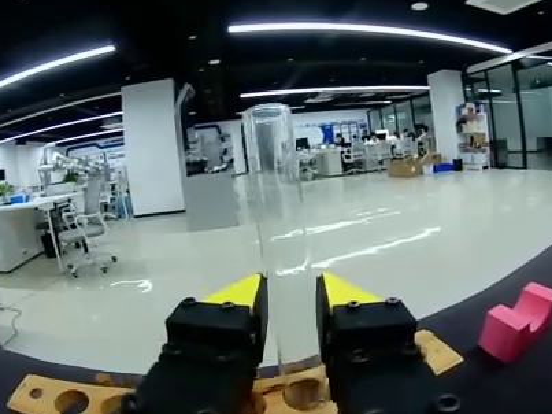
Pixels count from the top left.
Does the spot at 91,76 or the spot at 386,225 sit farther from the camera? -> spot at 91,76
what depth is the spot at 456,54 at
Measure in meters. -> 4.57
Is the spot at 456,21 more distant from the camera than 2 m? -> yes
Determine whether the spot at 451,218 is positioned at a distance of less than 2 m from the camera. -> no
Give the depth of the spot at 111,69 relative to the camera. Measure in meters. -> 3.79
